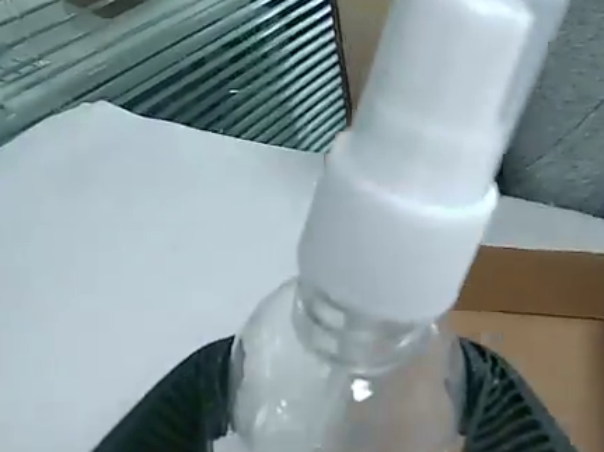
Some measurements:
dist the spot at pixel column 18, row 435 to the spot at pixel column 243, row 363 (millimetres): 317
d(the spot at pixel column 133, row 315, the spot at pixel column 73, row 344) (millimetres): 42
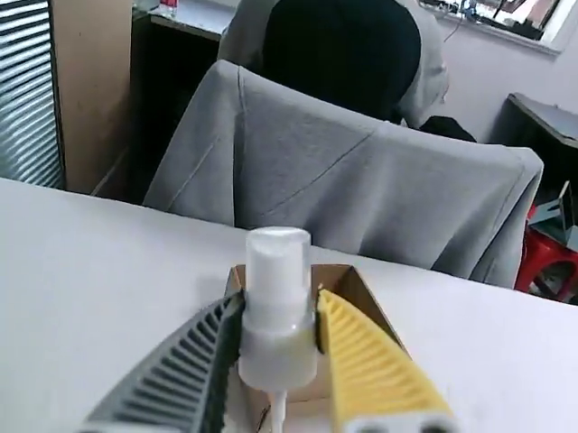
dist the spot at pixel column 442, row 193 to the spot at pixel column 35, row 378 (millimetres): 470
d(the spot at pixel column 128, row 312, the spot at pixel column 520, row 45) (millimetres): 2106
